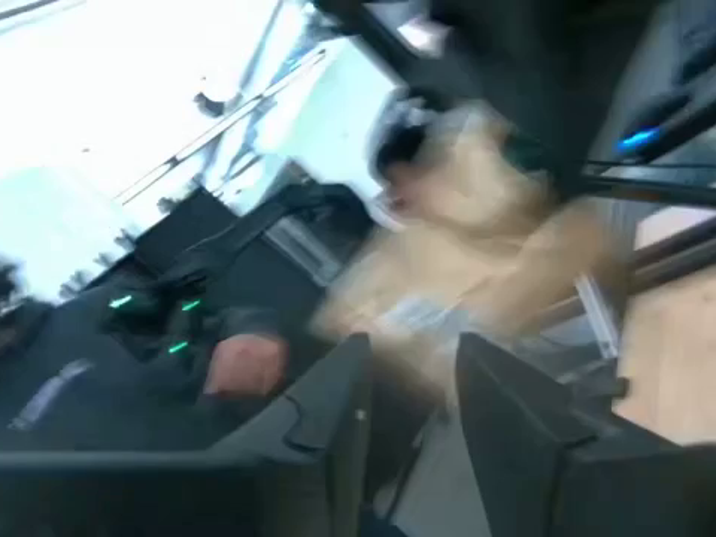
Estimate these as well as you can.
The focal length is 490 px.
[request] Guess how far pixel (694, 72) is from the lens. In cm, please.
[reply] 81.7
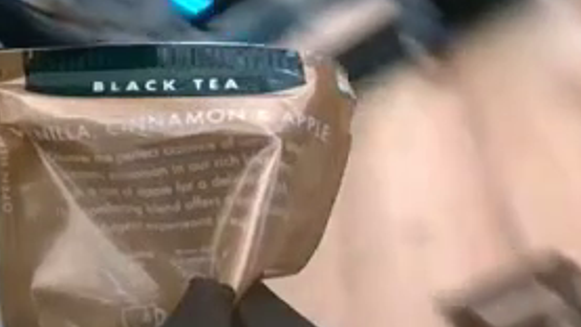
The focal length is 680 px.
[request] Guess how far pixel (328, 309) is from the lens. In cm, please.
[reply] 54.4
